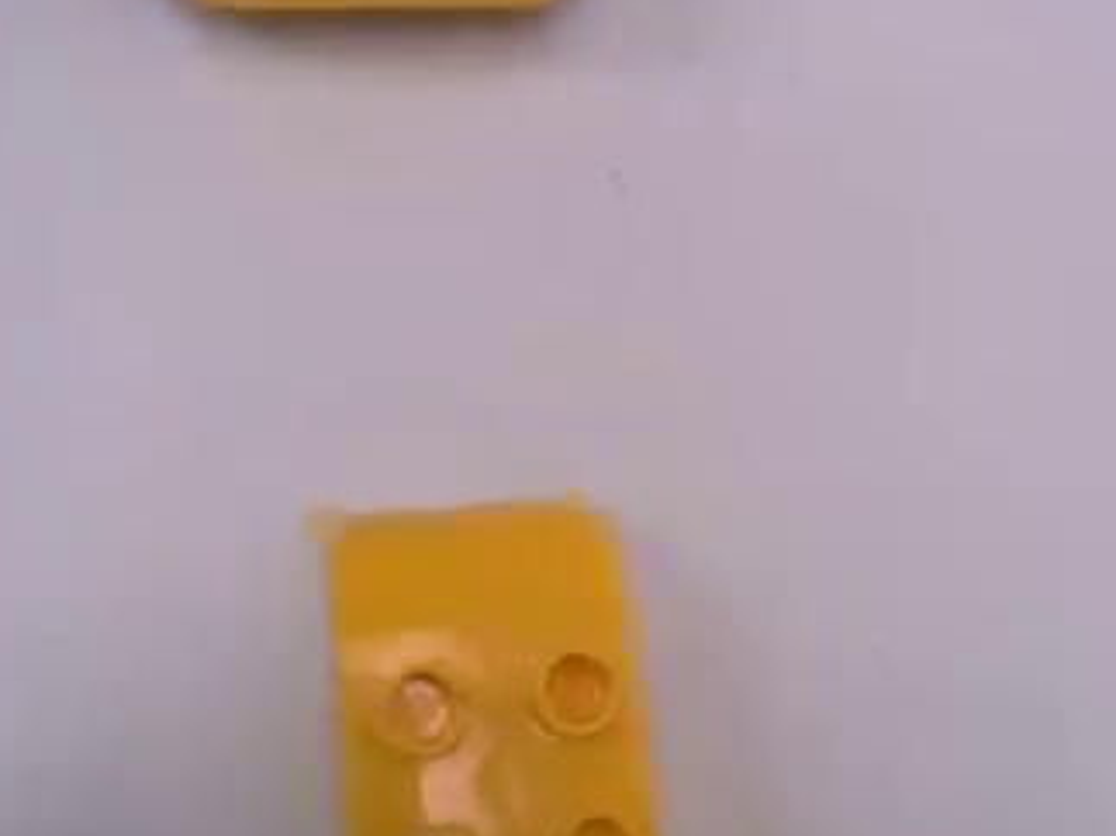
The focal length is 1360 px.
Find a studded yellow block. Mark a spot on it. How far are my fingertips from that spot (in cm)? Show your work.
Where the fingertips would meet: at (580, 778), depth: about 9.5 cm
Studded yellow block: at (506, 806), depth: about 13.3 cm
Ahead = object depth - fingertip depth = 13.3 - 9.5 = 3.8 cm
Right of the fingertips: about -0.7 cm
Down from the fingertips: about 1.7 cm
Distance = sqrt(ahead^2 + right^2 + down^2) = sqrt(3.8^2 + (-0.7)^2 + 1.7^2) = 4.2 cm
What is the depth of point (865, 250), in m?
0.190
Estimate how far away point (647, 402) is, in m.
0.176
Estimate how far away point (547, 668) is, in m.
0.137
